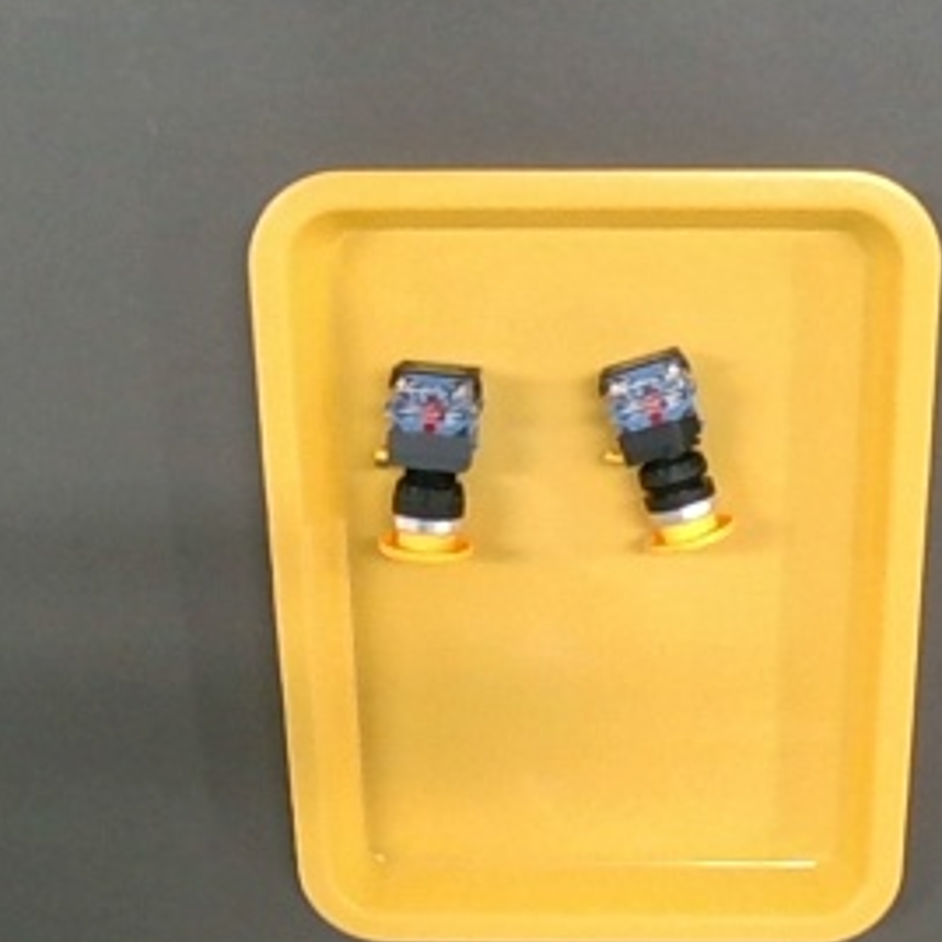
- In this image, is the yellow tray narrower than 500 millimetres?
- Yes.
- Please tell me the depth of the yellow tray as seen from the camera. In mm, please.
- 607 millimetres.
